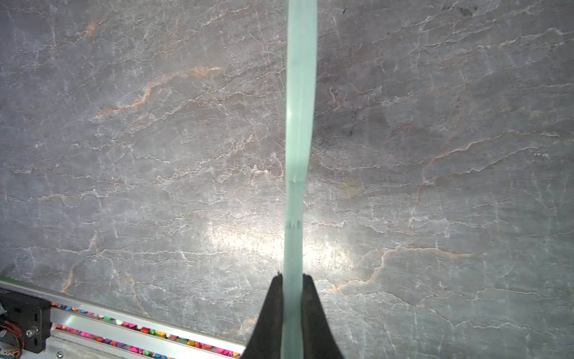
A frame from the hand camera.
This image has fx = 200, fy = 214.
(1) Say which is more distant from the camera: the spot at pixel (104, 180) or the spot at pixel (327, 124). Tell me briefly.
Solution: The spot at pixel (104, 180).
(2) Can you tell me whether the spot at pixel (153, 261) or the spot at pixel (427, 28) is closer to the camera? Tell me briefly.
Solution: Closer: the spot at pixel (427, 28)
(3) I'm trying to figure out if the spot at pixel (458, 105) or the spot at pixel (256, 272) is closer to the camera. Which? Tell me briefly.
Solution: The spot at pixel (458, 105) sits closer.
